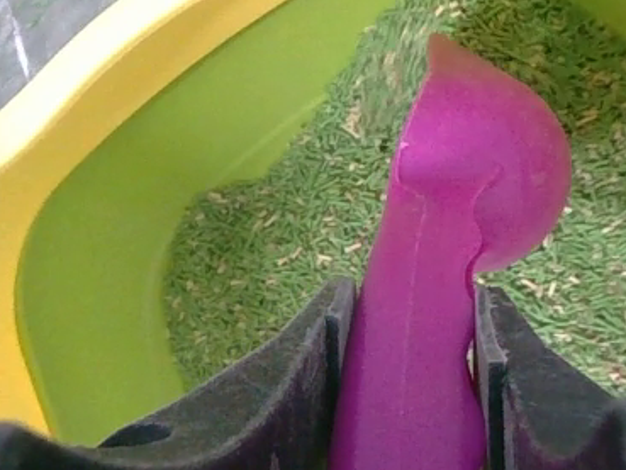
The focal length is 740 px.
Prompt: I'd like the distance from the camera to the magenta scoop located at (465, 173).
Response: 16.9 cm

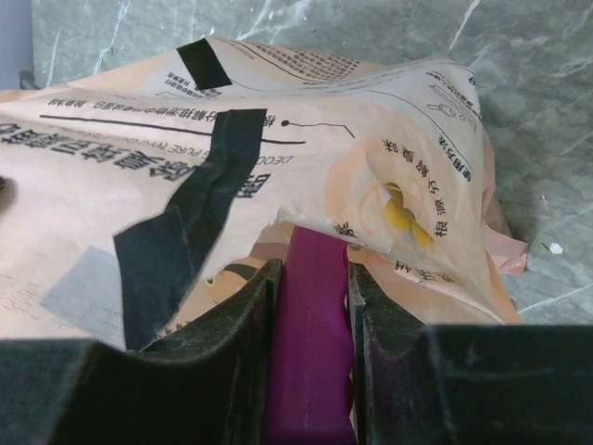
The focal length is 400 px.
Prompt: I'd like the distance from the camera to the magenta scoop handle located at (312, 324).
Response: 10.9 cm

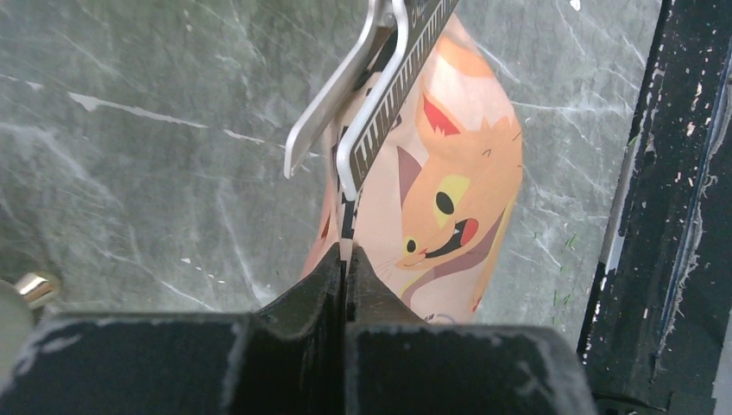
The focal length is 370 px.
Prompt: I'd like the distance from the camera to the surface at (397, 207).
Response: 15.9 cm

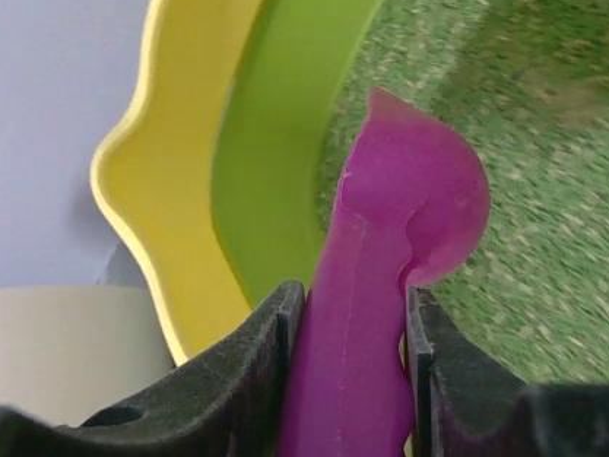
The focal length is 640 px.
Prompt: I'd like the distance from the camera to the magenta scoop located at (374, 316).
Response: 13.0 cm

